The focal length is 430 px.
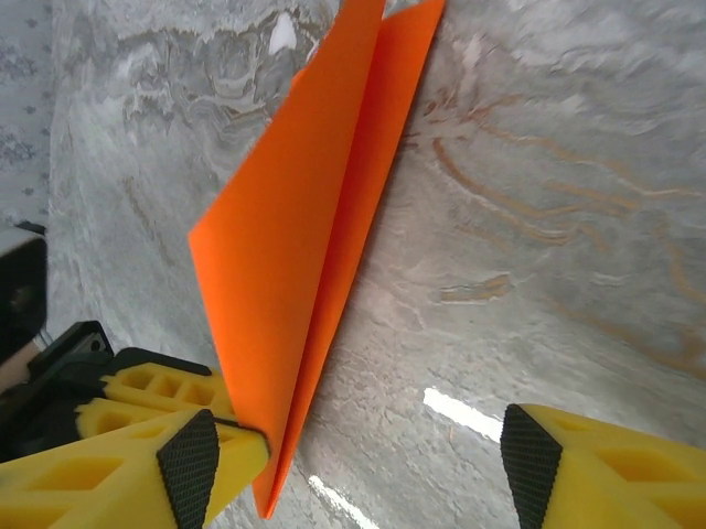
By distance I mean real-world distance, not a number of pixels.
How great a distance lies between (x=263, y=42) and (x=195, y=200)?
0.333 ft

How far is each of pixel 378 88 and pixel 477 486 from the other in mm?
131

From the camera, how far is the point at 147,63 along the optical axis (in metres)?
0.316

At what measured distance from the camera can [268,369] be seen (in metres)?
0.147

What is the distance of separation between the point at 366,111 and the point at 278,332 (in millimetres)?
80

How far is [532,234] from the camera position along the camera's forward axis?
0.384 ft

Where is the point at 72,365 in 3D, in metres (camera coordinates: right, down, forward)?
(-0.109, 0.039, 0.165)

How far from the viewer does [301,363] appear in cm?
16.6

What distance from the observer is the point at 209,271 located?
4.86 inches

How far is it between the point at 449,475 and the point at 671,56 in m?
0.127

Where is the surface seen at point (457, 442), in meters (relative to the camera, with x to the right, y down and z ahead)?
(0.032, 0.056, 0.135)

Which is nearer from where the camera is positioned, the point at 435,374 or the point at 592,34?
the point at 592,34

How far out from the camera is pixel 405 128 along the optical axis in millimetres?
147

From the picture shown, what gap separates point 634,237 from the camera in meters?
0.100

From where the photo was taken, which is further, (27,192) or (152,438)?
(27,192)

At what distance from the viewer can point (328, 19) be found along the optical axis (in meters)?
0.174

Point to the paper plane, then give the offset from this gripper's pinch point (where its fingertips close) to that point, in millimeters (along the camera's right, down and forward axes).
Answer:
[299,244], offset (-18, -42, 39)
